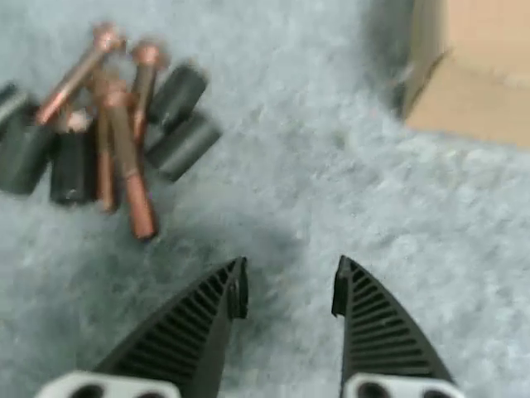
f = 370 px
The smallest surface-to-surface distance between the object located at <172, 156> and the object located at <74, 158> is 2 cm.
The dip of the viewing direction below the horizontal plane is 68°.
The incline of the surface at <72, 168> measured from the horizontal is 18°.
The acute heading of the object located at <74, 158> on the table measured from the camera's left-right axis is 81°.
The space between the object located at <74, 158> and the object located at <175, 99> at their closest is 2 cm.
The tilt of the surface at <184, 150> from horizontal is 35°.
